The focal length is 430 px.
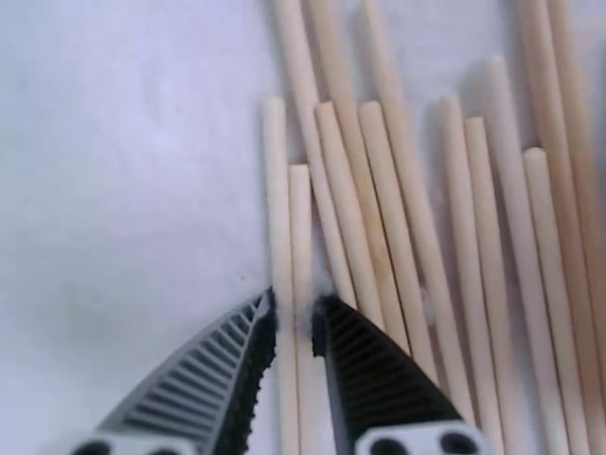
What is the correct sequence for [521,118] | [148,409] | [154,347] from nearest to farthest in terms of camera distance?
1. [148,409]
2. [521,118]
3. [154,347]

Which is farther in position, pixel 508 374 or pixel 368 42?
pixel 508 374

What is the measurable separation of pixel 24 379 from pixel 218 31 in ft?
0.387

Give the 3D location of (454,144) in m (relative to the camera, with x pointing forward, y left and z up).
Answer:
(0.106, -0.037, 0.021)

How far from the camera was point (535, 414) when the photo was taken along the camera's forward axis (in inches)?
5.11

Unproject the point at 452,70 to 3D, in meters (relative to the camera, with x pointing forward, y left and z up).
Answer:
(0.102, -0.035, 0.038)

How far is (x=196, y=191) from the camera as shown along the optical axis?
0.371 ft

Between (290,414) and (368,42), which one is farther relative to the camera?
(290,414)

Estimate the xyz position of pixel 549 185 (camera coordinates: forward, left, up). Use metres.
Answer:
(0.107, -0.061, 0.011)

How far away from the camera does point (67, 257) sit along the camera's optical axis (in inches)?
4.70

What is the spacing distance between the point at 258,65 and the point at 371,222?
4.8 cm

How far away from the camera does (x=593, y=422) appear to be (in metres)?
0.127

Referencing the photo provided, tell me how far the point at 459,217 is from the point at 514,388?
2.22 inches

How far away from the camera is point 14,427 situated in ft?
0.450

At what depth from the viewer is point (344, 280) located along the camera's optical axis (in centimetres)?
11.7

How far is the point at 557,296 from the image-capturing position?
11.5 centimetres

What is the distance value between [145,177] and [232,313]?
4.2 cm

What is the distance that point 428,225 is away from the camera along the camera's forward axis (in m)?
0.112

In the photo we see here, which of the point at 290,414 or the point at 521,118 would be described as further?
the point at 290,414

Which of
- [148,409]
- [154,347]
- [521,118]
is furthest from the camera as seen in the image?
[154,347]

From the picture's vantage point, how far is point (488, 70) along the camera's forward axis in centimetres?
10.2

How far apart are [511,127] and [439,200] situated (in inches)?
0.94

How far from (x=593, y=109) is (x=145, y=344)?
0.135 metres
